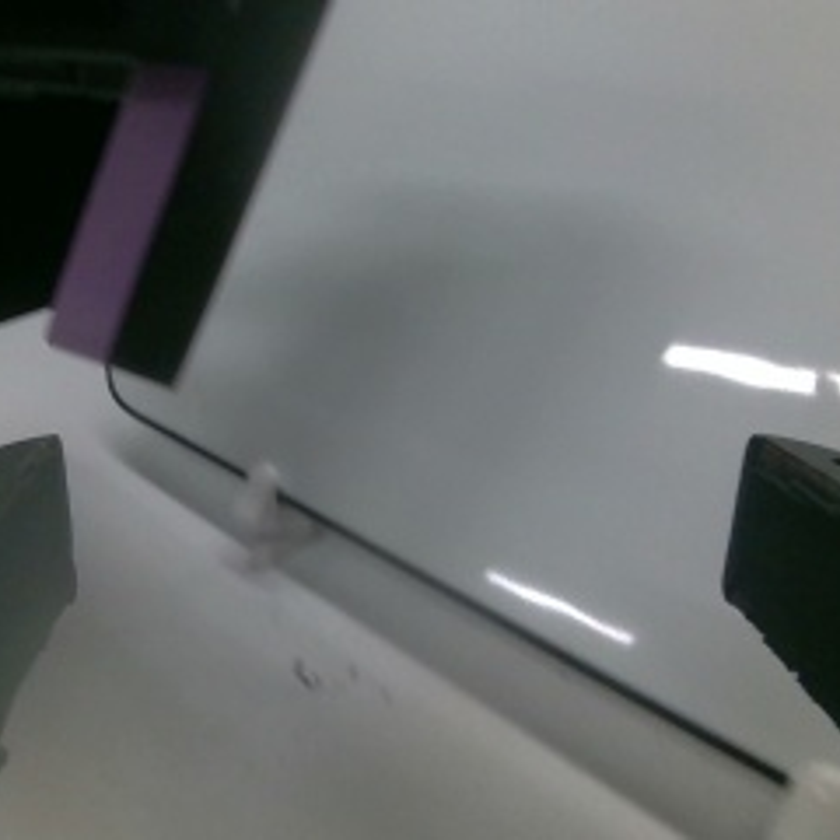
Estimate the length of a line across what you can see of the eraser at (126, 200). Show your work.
Actual size ~ 5.7 cm
Endpoints: (72, 353), (174, 69)
Size in the image = sqrt((174 - 72)**2 + (353 - 69)**2) = 302 px
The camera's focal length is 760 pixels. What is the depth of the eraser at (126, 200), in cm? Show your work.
Depth = focal length * actual size / size in the image = 760 * 5.7 / 302 = 14.3 cm
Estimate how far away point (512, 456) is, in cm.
20.1
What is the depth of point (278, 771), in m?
0.191
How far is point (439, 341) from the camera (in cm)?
22.7
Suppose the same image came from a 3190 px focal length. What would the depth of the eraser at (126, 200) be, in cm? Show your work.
Depth = focal length * actual size / size in the image = 3190 * 5.7 / 302 = 60.2 cm
